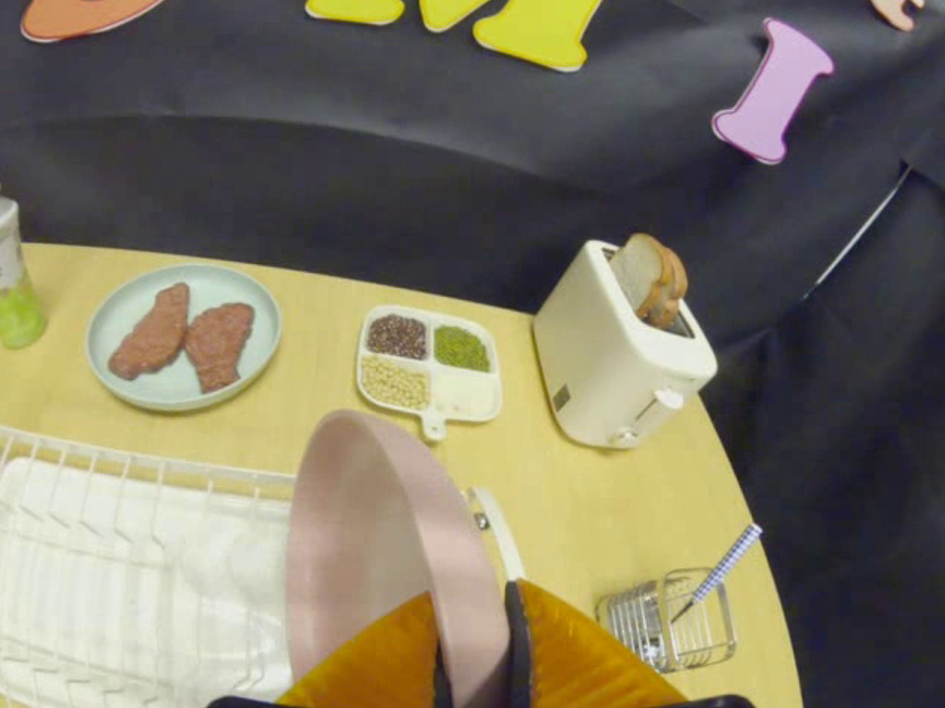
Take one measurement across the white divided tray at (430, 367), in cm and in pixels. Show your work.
True span ≈ 16.5 cm
Edges: (355, 365), (499, 384)
Apparent span = √((499 − 355)² + (384 − 365)²) = 145 px
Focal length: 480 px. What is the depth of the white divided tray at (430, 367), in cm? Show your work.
Depth = focal length × true span / apparent span = 480 × 16.5 / 145 = 54.6 cm
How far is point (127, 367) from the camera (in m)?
0.379
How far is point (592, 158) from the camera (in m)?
0.572
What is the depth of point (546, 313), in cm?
58.7
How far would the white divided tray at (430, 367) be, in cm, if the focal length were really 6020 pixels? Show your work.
Depth = focal length × true span / apparent span = 6020 × 16.5 / 145 = 685.0 cm
